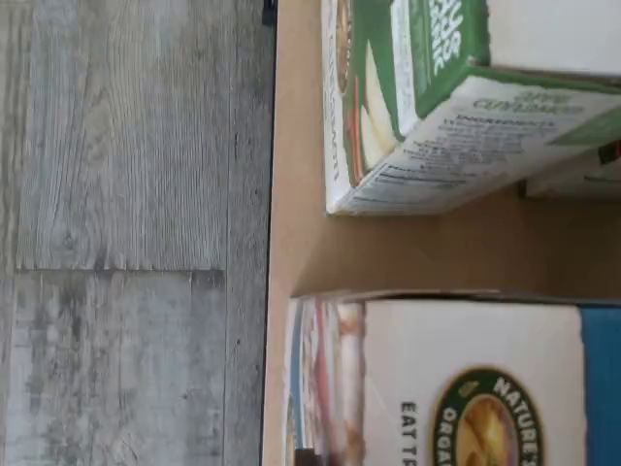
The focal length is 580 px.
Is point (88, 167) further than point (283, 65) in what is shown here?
Yes

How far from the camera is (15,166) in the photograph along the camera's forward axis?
38.2cm

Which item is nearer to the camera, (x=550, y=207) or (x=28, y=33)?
(x=550, y=207)

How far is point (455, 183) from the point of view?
0.218 metres

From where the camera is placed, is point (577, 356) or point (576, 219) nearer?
point (577, 356)

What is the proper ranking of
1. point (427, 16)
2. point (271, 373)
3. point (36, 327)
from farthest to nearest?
1. point (36, 327)
2. point (271, 373)
3. point (427, 16)

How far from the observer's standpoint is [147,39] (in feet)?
1.311

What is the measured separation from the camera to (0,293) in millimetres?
372

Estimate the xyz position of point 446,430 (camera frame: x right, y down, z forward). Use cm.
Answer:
(2.4, 3.5, 10.9)

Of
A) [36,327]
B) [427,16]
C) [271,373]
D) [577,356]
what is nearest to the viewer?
[577,356]

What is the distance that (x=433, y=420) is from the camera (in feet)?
0.359

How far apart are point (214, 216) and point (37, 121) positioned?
13.1 centimetres

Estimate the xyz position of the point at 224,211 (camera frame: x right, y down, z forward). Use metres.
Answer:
(-0.063, -0.022, 0.391)

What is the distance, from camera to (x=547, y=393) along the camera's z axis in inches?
4.41

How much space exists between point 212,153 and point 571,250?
0.759ft

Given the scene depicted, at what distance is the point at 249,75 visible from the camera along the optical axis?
0.404 meters

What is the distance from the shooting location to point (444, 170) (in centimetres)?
19.8

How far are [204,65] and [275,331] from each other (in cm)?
19.9

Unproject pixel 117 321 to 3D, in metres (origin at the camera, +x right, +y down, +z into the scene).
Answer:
(-0.129, 0.050, 0.377)

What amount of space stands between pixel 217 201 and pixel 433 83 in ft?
0.897

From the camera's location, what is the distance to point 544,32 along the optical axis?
11.9 cm

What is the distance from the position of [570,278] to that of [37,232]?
324 millimetres

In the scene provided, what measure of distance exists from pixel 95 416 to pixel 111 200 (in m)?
0.137
